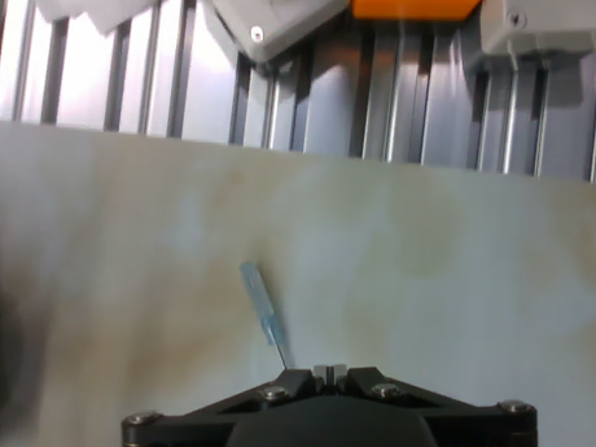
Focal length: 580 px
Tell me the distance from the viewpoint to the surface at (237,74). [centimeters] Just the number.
38.8
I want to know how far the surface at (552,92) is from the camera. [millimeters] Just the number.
384
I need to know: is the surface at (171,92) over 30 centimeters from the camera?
Yes
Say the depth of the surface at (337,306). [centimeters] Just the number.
38.2
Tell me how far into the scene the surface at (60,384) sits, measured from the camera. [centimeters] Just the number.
38.3
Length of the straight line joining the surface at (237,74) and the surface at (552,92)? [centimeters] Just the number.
21.1
